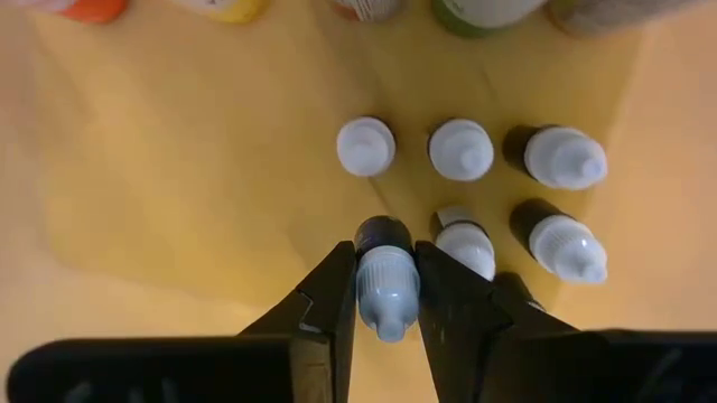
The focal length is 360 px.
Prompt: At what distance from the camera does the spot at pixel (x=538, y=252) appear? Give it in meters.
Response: 0.115 m

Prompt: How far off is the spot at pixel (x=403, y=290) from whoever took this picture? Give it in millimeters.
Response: 87 mm

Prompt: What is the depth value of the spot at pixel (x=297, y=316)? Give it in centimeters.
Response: 6.4 cm

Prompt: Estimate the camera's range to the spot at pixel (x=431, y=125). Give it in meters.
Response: 0.139 m

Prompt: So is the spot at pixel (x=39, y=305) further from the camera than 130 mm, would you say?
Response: Yes

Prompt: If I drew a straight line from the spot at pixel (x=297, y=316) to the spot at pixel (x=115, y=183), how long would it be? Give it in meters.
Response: 0.139 m

